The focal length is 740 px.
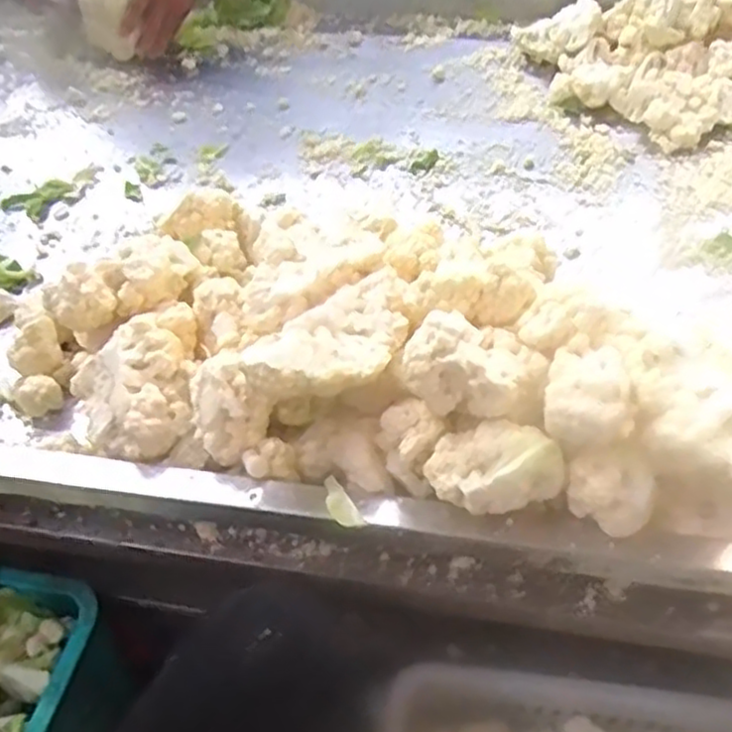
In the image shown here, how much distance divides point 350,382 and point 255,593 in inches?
12.05

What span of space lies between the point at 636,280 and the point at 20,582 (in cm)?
70.6

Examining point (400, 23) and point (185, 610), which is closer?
point (185, 610)

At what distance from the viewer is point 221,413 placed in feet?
1.867

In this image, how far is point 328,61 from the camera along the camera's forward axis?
47.10 inches

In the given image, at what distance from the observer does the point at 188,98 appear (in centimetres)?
113.7

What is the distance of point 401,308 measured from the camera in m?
0.588

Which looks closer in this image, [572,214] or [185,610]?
[185,610]

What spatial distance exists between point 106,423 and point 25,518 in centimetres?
11.8

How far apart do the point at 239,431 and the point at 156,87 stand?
782 millimetres

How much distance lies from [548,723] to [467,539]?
0.250 m

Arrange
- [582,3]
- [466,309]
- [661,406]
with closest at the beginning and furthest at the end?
[661,406] < [466,309] < [582,3]

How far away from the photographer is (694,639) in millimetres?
548

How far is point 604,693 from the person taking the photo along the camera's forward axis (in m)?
0.654

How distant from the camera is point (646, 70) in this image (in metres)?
1.070

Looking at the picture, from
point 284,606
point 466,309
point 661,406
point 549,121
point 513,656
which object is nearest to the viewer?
point 661,406

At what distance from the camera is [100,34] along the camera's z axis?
1152mm

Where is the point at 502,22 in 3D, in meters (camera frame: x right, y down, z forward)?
(0.232, -0.585, 1.269)

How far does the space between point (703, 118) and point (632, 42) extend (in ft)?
0.691

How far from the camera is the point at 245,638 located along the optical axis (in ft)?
2.437

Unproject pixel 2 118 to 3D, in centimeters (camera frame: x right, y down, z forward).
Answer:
(-53.0, -36.1, 108.7)

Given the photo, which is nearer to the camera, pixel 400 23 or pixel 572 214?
pixel 572 214

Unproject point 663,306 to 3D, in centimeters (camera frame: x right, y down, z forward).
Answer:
(32.4, -6.4, 81.2)
